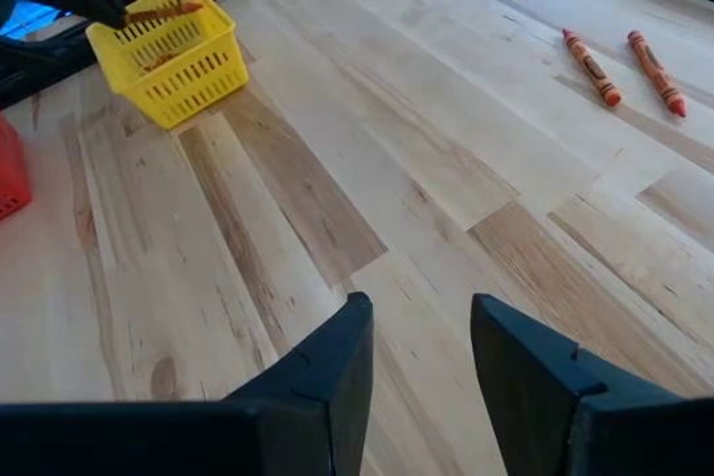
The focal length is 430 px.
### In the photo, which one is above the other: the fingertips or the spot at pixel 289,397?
the fingertips

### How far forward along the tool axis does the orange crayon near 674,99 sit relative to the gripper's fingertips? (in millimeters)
roughly 194 millimeters

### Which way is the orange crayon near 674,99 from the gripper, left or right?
right

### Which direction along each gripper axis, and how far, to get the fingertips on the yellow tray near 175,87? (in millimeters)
left by 193 millimeters; up by 48 millimeters; forward by 288 millimeters

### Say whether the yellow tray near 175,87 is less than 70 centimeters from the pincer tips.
yes

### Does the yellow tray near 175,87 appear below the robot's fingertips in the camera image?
no

